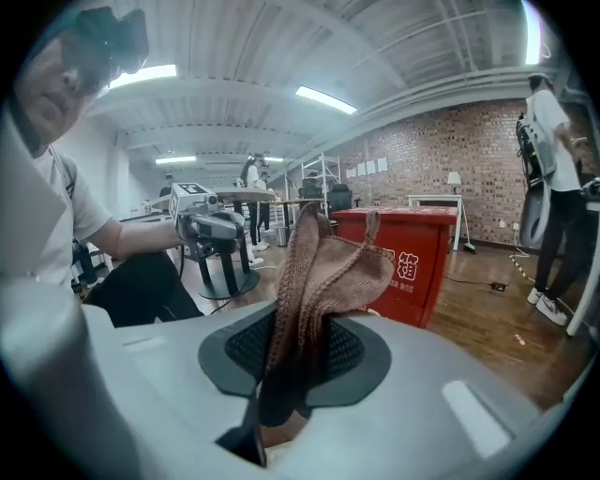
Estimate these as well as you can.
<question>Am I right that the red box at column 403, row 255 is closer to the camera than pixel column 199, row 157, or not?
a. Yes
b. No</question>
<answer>a</answer>
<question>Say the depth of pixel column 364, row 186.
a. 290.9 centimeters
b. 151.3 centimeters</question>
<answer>a</answer>
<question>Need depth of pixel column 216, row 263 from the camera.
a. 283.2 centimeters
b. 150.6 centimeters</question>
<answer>b</answer>
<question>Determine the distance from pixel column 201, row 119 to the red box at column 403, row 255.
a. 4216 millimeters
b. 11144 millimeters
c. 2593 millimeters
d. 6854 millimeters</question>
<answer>a</answer>
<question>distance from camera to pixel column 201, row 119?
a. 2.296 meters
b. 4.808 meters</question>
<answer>a</answer>
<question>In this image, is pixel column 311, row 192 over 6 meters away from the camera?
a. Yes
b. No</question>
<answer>b</answer>
